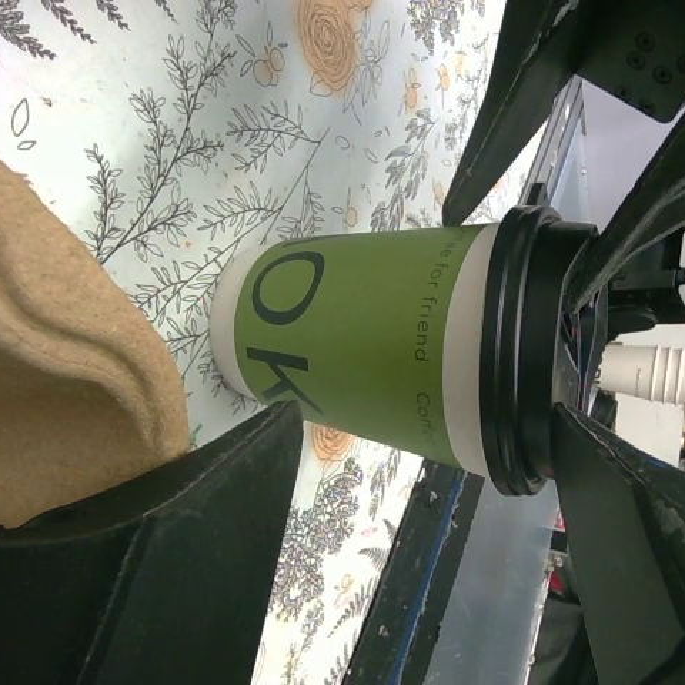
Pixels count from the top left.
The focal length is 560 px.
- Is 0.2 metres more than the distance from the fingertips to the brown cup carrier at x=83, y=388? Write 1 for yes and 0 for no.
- 1
